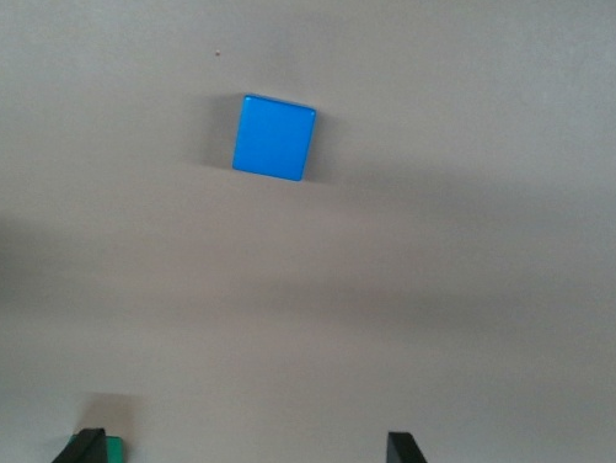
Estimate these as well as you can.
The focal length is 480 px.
What would you say the width of the blue block at <276, 129> is (cm)? A rough figure will do.
5 centimeters
